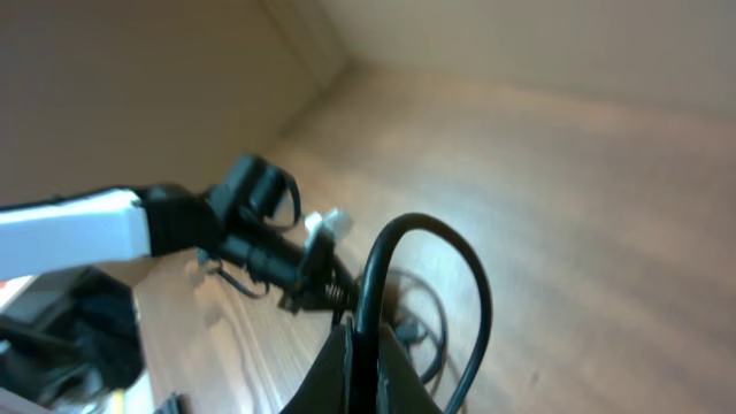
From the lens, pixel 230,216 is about 39.8 centimetres away.
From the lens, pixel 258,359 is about 55.3 centimetres away.
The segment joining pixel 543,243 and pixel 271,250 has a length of 31.1 centimetres.
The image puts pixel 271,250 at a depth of 41.5 centimetres.
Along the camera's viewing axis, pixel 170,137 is 80.2 centimetres out.
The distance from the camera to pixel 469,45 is 61.3 centimetres.
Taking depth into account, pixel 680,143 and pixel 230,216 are 50.4 centimetres apart.
